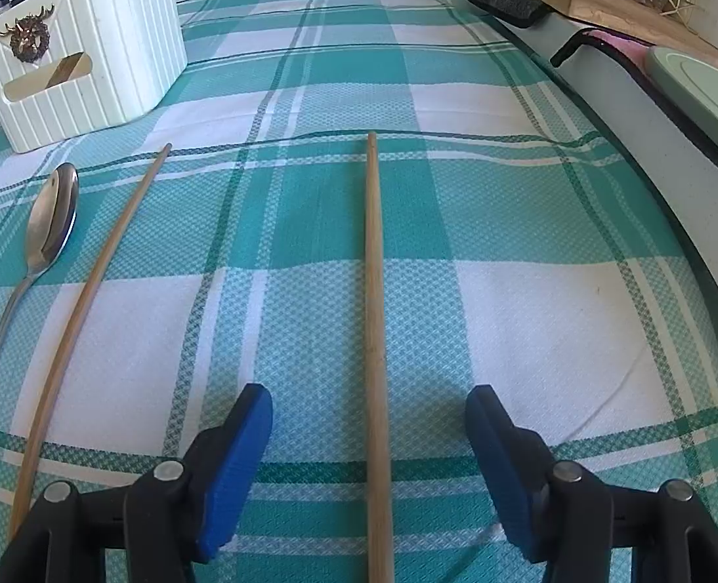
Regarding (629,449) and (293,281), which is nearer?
(629,449)

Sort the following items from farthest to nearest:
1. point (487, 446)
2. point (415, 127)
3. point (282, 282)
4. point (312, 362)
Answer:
point (415, 127) > point (282, 282) > point (312, 362) > point (487, 446)

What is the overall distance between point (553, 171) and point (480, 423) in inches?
5.97

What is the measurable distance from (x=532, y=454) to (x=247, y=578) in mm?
82

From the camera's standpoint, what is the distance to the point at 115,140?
227 millimetres

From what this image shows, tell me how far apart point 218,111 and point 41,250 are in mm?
147

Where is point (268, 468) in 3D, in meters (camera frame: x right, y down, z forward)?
(-0.027, 0.052, 0.109)

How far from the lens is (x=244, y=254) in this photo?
159mm

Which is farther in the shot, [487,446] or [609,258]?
[609,258]

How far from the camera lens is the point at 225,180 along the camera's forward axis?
0.626 ft

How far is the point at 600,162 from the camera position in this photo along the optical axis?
0.627ft

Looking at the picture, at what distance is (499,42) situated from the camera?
30.8cm

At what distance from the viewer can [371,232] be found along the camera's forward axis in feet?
0.535

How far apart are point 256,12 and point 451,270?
0.471m

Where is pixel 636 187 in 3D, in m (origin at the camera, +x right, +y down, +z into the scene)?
(0.150, -0.056, 0.175)

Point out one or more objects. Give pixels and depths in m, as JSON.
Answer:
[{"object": "brown chopstick", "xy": [86, 294], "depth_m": 0.145}, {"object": "paler wooden chopstick", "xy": [377, 324], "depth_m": 0.138}, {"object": "spoon", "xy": [50, 227], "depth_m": 0.157}, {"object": "holder", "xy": [92, 48], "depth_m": 0.189}]

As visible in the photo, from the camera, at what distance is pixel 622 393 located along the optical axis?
4.58 inches

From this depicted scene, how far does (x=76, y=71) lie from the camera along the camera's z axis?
0.198m
